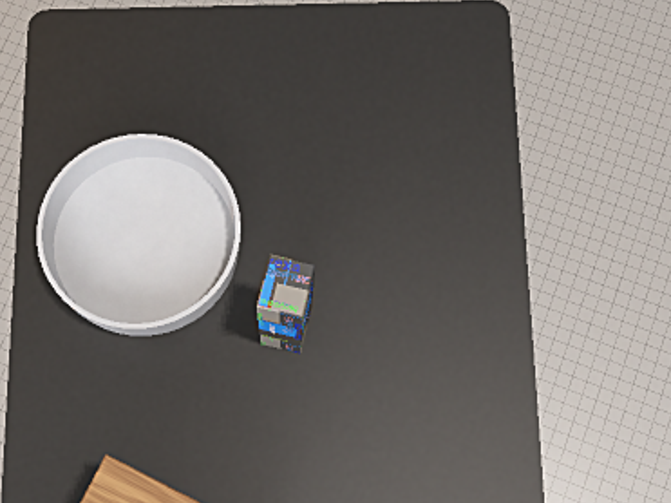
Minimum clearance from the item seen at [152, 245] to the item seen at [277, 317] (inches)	1
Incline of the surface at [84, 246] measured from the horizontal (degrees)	0
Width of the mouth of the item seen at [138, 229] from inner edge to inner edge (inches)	4
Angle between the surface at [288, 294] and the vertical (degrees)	90
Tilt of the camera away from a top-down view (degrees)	17
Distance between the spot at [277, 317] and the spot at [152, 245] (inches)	5
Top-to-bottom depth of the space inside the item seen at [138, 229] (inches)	1
